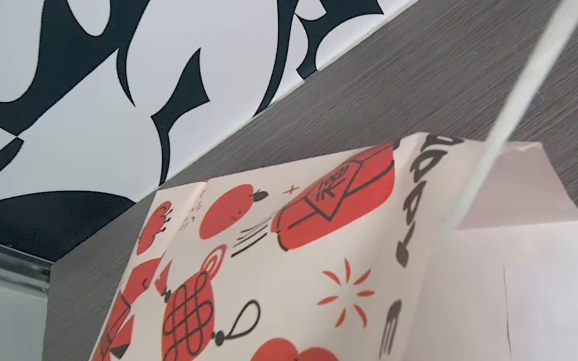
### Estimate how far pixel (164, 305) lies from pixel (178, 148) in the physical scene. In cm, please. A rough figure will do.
34

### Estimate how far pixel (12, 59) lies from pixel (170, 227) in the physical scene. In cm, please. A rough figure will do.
28

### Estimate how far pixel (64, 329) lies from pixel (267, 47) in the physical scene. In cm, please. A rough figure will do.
36

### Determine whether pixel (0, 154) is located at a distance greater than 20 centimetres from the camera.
Yes

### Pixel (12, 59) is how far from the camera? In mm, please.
436

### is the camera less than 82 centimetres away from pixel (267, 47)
Yes

